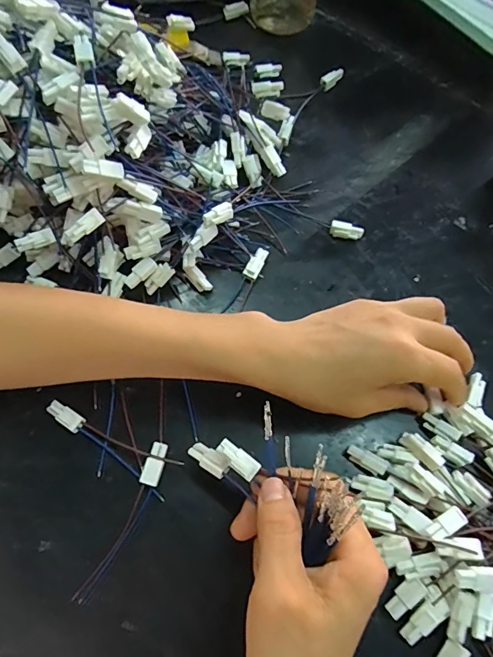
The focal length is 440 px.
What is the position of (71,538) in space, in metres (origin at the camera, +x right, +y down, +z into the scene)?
(-0.104, 0.125, 0.258)

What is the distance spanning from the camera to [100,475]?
0.887 feet

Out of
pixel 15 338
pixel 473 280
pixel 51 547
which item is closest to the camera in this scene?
pixel 15 338

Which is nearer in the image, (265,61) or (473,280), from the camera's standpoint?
(473,280)

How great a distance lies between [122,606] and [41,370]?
0.462 feet

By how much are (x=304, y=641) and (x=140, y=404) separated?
16.5 centimetres

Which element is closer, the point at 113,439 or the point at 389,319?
the point at 389,319

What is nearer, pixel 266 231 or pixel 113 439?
pixel 113 439

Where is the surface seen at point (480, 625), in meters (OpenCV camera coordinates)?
(0.124, 0.158, 0.231)

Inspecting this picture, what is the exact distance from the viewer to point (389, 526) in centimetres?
25.1

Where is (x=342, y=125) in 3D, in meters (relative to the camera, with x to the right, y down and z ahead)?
(0.089, -0.187, 0.401)

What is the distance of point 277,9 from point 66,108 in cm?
30.4

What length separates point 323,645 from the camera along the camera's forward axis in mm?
181

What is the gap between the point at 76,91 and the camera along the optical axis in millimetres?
256

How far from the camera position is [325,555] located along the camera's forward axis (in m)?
0.205

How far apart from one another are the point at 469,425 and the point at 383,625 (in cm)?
12.8

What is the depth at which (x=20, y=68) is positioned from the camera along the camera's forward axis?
259mm

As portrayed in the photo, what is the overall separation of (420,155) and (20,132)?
32.1cm

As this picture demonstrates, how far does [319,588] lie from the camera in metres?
0.193

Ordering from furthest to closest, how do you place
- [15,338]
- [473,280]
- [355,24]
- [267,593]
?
[355,24]
[473,280]
[15,338]
[267,593]

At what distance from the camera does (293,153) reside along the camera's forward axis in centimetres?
38.4

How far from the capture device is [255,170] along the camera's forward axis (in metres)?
0.354

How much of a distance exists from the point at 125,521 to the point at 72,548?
3.3 cm
